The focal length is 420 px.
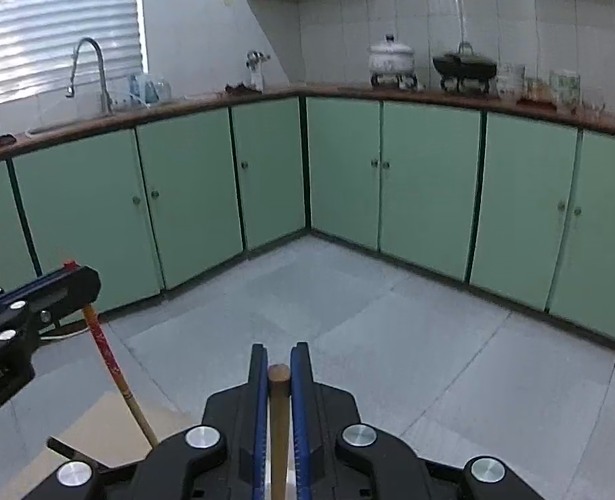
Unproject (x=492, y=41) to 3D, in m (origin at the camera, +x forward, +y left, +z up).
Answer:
(1.689, -0.909, 0.998)

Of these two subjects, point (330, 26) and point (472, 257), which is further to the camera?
point (330, 26)

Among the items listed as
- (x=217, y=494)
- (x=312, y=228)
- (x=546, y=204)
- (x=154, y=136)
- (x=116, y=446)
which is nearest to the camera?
(x=217, y=494)

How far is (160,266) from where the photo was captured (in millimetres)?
1643

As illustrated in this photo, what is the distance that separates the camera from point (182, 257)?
1.714 metres

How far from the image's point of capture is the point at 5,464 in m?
0.848

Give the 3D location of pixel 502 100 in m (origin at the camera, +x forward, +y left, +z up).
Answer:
(1.352, -0.730, 0.548)

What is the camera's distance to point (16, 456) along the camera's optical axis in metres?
0.883

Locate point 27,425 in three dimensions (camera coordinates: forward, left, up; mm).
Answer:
(1007, 872, -559)

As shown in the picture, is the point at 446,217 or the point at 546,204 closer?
the point at 546,204

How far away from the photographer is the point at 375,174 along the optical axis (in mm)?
1829

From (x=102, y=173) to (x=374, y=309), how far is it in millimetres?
1156

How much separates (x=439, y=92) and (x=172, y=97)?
4.437ft

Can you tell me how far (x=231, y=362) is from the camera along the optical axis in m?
1.347

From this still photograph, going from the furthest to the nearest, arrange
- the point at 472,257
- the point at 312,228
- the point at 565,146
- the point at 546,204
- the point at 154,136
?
the point at 312,228 → the point at 472,257 → the point at 154,136 → the point at 546,204 → the point at 565,146

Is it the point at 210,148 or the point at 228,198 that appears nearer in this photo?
the point at 210,148

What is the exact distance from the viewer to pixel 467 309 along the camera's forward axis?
156.8 cm

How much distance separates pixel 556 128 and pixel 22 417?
1990mm

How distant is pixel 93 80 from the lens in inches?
65.66

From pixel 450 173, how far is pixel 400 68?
60.9 centimetres

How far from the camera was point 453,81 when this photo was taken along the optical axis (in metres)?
1.658

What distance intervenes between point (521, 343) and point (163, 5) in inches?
89.75

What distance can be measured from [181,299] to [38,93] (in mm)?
1187
